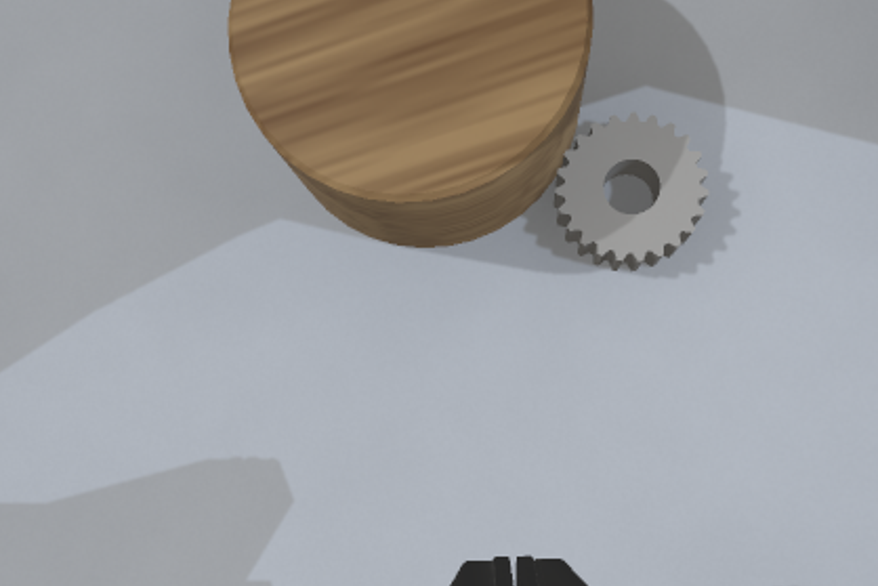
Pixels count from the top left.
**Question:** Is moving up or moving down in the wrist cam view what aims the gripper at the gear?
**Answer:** up

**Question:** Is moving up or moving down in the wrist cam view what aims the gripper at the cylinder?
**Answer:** up

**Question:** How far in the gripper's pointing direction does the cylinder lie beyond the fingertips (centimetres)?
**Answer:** 5.8 cm

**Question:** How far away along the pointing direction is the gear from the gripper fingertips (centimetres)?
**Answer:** 7.0 cm

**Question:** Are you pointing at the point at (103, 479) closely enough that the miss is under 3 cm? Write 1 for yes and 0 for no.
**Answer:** 0

